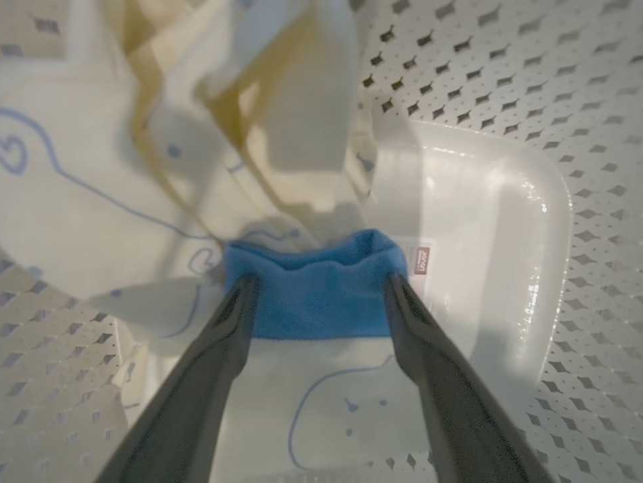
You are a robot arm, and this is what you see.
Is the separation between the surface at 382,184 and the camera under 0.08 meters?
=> No.
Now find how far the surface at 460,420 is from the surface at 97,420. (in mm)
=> About 184 millimeters.
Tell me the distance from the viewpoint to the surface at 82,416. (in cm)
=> Maybe 16.5 centimeters.
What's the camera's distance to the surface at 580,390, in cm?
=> Around 15.0 centimeters.
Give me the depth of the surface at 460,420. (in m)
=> The depth is 0.066 meters.
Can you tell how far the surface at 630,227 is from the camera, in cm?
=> Somewhere near 12.5 centimeters.
